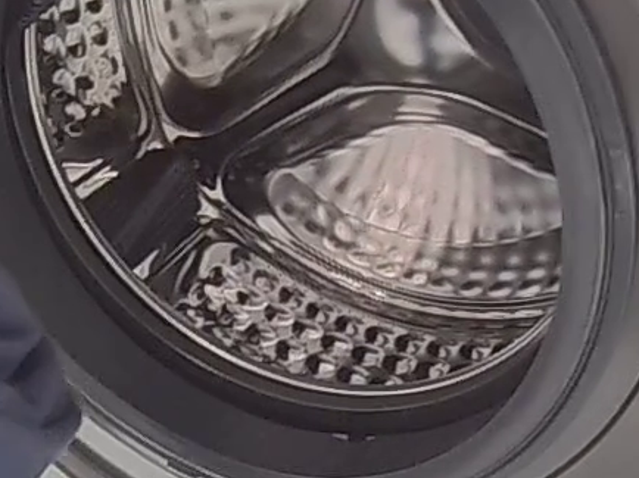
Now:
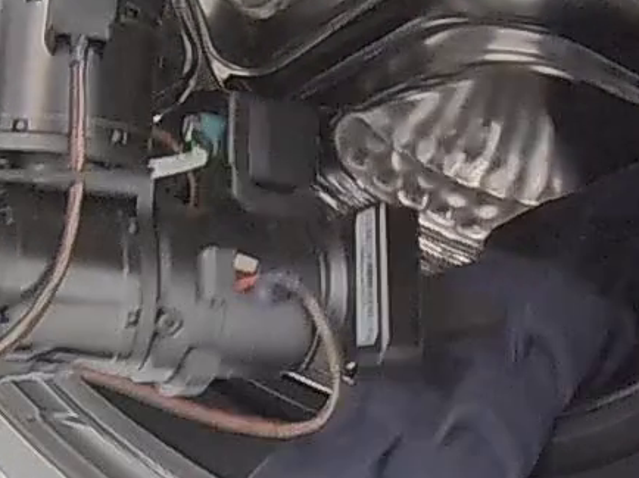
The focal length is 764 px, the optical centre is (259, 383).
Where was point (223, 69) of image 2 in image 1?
[173, 131]
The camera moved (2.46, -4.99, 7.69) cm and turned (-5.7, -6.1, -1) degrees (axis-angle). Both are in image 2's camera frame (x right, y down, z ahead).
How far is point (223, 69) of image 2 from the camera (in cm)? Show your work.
Match in image 1: (173, 131)
Lens distortion: too large to triangulate
Estimated depth ≈ 55.3 cm
